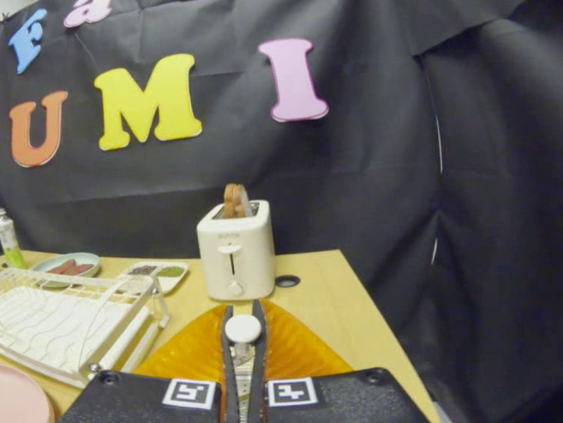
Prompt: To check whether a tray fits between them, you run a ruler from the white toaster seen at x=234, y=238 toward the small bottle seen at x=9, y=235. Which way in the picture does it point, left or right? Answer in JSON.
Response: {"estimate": "left"}

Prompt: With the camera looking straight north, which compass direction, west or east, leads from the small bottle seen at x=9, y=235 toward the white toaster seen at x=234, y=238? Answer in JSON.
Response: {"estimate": "east"}

